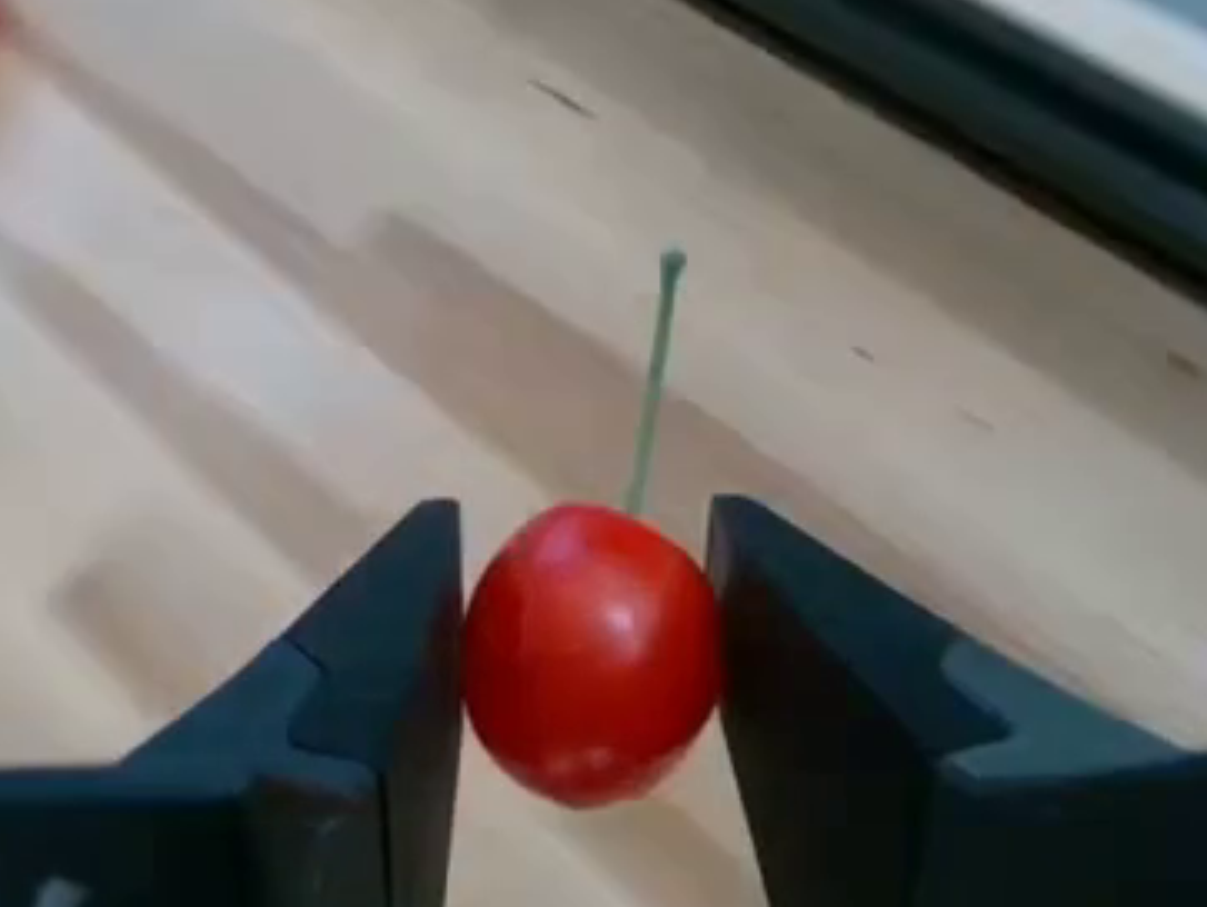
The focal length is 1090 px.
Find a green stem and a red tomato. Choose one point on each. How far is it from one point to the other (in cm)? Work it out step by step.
Green stem: at (678, 258), depth ≈ 21.4 cm
Red tomato: at (595, 608), depth ≈ 8.9 cm
Difference across the image ≈ 5.0 cm
Depth difference = 21.4 - 8.9 = 12.5 cm
Distance = √(difference across the image² + depth difference²) = √(5.0² + 12.5²) = 13.5 cm
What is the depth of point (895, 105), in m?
0.209
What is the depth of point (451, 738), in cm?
8.4
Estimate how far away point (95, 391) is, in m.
0.243
